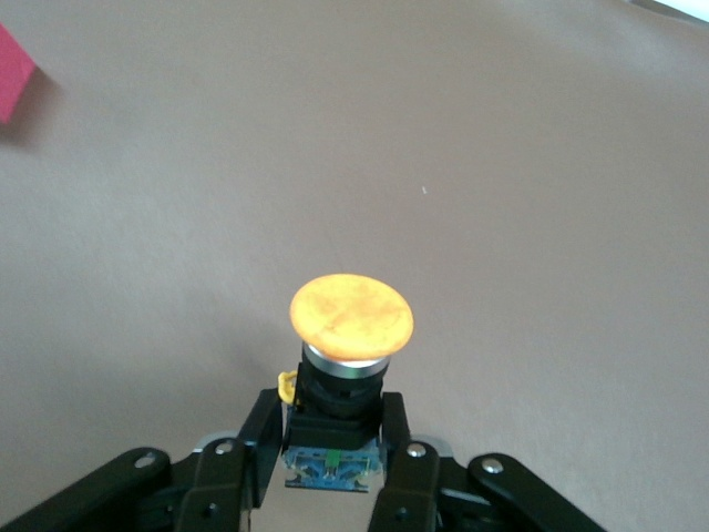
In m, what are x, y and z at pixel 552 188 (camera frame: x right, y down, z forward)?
(0.144, -0.061, 0.317)

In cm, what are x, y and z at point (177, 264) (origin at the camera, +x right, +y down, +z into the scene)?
(-12.1, -0.4, 28.7)

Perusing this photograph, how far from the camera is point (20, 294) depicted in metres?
0.276

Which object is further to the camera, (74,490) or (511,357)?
(511,357)

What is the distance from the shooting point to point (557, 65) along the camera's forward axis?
0.357 metres

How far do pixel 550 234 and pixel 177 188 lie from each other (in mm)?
268

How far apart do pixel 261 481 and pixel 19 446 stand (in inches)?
8.10

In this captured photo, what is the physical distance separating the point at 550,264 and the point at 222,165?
0.802ft

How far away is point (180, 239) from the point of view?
0.293 meters

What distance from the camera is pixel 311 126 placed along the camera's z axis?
0.328 m

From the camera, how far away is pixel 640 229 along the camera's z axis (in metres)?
0.308

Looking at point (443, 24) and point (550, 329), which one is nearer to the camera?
point (550, 329)

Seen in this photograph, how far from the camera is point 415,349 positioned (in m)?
0.274

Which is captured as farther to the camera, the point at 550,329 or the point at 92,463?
the point at 550,329

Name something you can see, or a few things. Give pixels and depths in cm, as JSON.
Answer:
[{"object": "button", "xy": [351, 333], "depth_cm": 12.7}]

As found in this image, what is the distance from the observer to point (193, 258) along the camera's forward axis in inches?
11.38

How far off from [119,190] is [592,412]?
0.350 meters

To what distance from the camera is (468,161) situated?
323 millimetres
